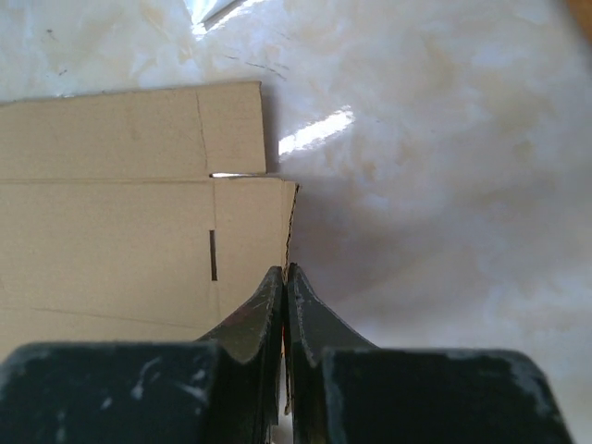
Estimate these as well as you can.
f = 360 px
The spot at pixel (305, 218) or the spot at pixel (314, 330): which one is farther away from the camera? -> The spot at pixel (305, 218).
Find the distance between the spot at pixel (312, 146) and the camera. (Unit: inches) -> About 7.4 in.
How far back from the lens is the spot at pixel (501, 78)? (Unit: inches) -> About 6.3 in.
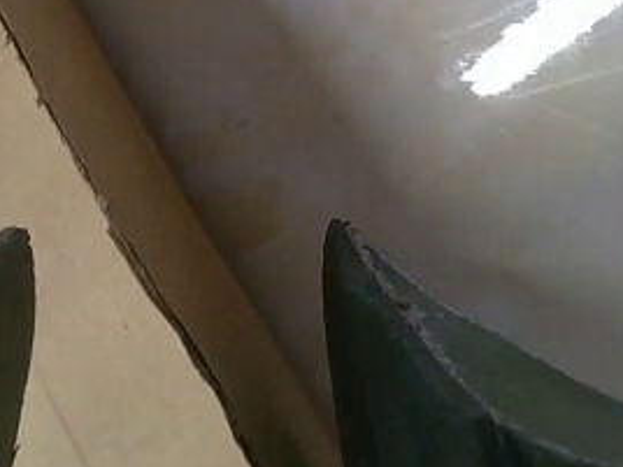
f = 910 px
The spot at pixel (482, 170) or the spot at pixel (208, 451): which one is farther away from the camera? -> The spot at pixel (208, 451).
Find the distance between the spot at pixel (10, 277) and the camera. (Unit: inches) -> About 4.9 in.
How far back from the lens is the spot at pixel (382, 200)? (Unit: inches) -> About 6.4 in.
